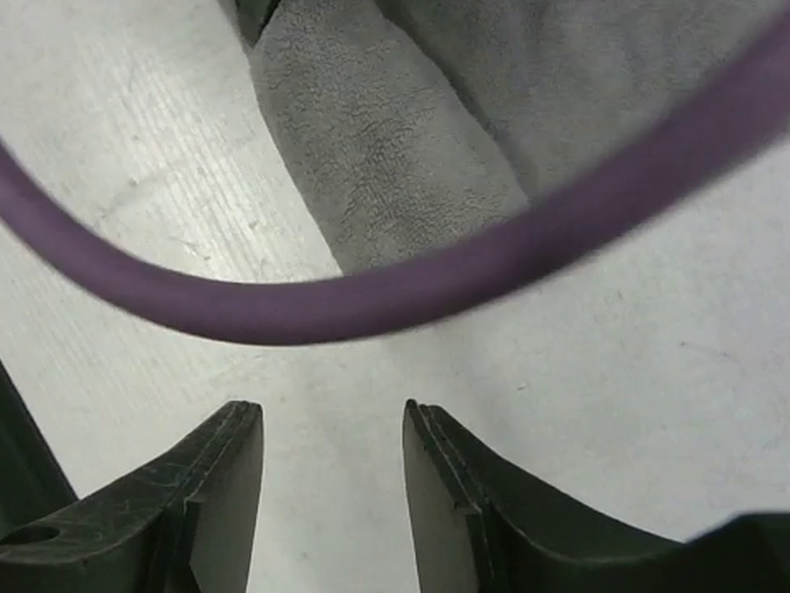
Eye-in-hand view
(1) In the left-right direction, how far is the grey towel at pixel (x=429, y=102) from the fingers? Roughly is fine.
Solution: Best guess: 3 centimetres right.
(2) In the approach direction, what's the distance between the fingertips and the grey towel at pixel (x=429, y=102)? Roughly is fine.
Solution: Approximately 11 centimetres.
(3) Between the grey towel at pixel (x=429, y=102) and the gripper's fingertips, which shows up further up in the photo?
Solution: In the photo, the grey towel at pixel (x=429, y=102) appears further up.
